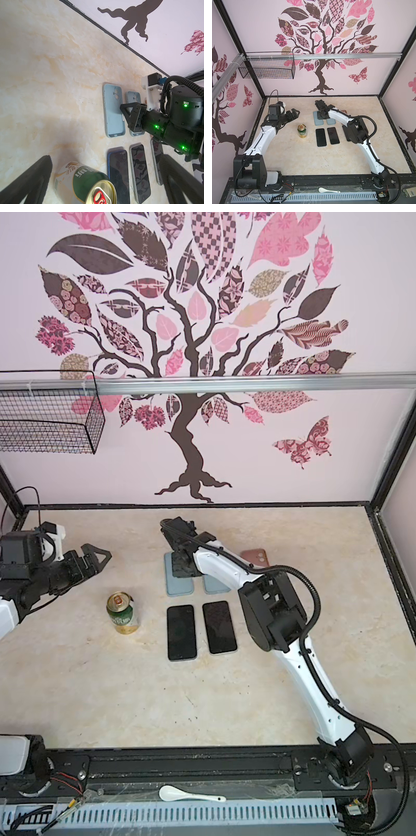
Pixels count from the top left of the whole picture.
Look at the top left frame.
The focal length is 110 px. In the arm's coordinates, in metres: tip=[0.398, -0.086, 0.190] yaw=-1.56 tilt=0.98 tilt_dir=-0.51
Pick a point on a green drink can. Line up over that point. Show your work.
Green drink can: pixel (81, 178)
Where the gripper would land: (50, 149)
Error right in the picture ≈ 0.027 m
Error up in the picture ≈ -0.032 m
Picture right, in the arm's axes = (cos(yaw), sin(yaw)) = (cos(-1.56), sin(-1.56)) = (0.011, -1.000)
Picture up, in the arm's axes = (-sin(yaw), cos(yaw)) = (1.000, 0.011)
Move = error right × picture right + error up × picture up = 0.027 × (0.011, -1.000) + (-0.032) × (1.000, 0.011) = (-0.032, -0.027) m
Goal = tip + move = (0.398, -0.086) + (-0.032, -0.027) = (0.366, -0.113) m
Length of the move = √((-0.032)² + (-0.027)²) = 0.042 m
Lined up already (within 0.02 m)? 0.042 ≥ 0.02, so no
